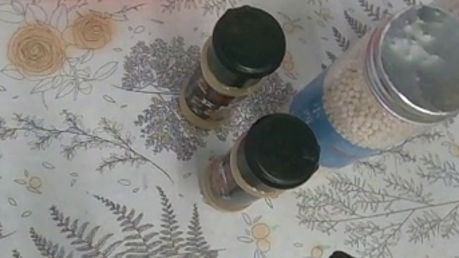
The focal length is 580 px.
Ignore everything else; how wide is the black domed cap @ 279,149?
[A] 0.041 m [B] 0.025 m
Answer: A
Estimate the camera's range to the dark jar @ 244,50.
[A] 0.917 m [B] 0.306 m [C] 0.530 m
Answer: B
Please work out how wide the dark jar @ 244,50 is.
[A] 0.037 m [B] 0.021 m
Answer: A
